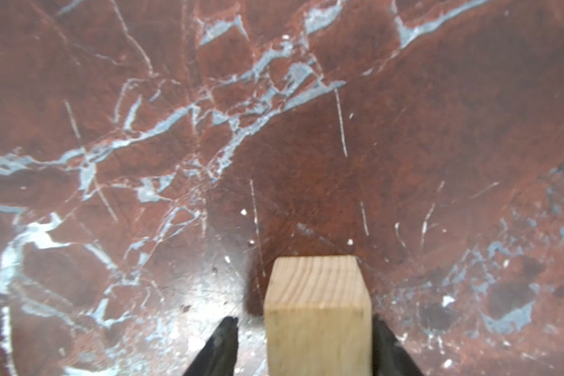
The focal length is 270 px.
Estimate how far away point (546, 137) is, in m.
0.093
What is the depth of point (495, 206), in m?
0.097
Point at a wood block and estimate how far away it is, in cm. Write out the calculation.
Pixel: (318, 297)
Edge pixels: (266, 337), (371, 334)
Size in pixels = sqrt((371 - 266)^2 + (337 - 334)^2) = 105 px
Real size: about 2.9 cm
Distance from the camera = focal length * real size / size in pixels = 270 * 2.9 / 105 = 7.5 cm
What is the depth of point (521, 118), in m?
0.092
